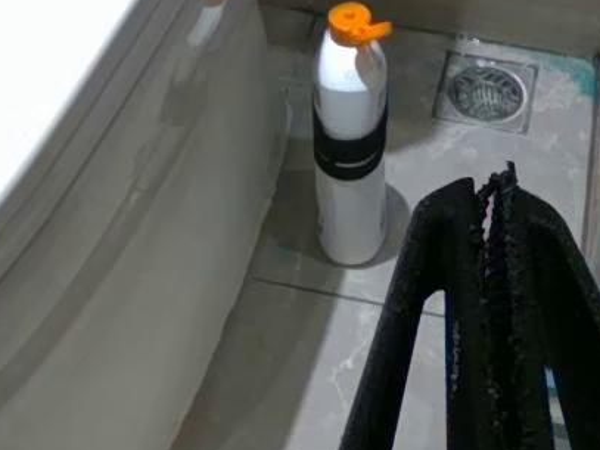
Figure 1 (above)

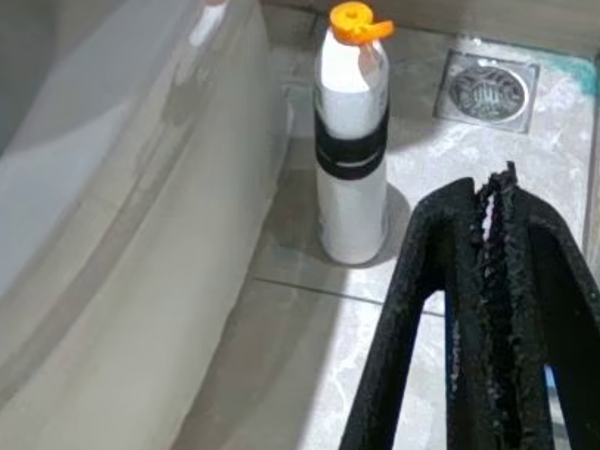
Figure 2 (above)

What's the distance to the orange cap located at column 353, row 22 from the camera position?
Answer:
635 mm
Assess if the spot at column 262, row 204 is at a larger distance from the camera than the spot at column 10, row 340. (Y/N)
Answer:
Y
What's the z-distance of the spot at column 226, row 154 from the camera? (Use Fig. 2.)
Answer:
718 mm
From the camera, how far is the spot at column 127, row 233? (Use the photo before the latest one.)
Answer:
486 mm
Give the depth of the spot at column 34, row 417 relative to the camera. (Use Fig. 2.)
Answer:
544 mm
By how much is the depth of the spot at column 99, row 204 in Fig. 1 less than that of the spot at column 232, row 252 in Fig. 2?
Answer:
343 mm
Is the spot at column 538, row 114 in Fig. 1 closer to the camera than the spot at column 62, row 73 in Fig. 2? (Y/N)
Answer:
N
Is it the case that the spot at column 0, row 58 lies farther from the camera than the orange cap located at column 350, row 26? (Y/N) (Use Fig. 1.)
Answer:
N
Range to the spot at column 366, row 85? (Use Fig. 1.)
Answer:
666 mm
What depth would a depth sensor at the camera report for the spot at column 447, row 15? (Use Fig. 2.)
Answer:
983 mm
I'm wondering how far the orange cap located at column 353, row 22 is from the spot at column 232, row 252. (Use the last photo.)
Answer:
235 mm
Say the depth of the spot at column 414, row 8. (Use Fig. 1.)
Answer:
987 mm
